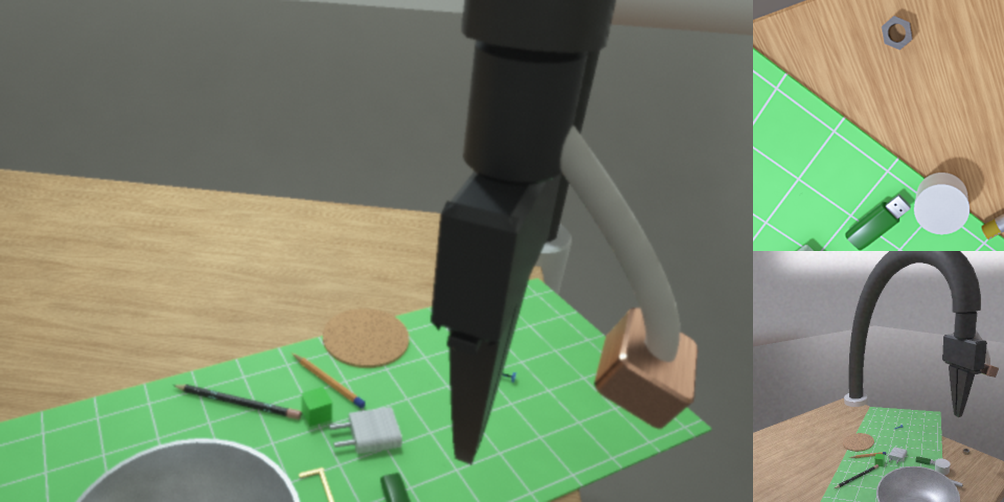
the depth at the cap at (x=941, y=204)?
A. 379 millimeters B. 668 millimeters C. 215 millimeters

C.

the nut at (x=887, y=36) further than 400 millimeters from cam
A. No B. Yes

A.

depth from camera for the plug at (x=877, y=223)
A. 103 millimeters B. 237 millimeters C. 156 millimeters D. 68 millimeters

B.

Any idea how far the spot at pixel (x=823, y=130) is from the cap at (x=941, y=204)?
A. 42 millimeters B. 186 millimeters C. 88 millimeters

C.

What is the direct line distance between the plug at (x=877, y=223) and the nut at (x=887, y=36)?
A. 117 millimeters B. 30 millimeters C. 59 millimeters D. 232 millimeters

A.

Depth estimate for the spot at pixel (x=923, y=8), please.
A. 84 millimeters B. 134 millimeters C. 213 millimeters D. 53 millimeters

C.

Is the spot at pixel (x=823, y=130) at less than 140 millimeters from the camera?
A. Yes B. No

B.

